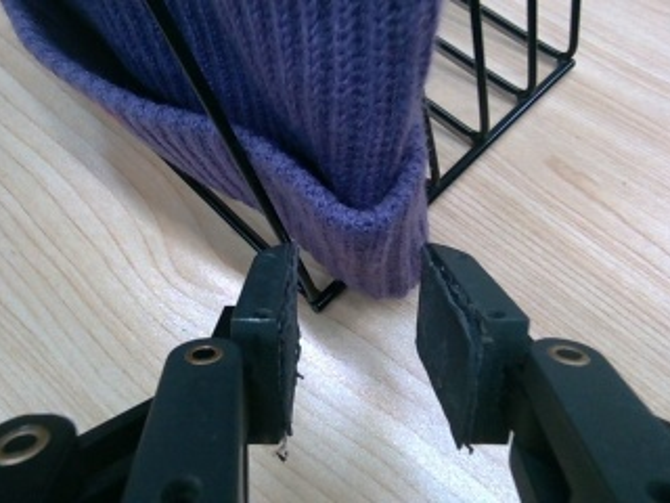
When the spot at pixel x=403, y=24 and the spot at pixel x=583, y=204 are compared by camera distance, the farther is the spot at pixel x=583, y=204.
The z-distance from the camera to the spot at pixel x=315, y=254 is 136 mm.
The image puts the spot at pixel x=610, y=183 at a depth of 180 mm.
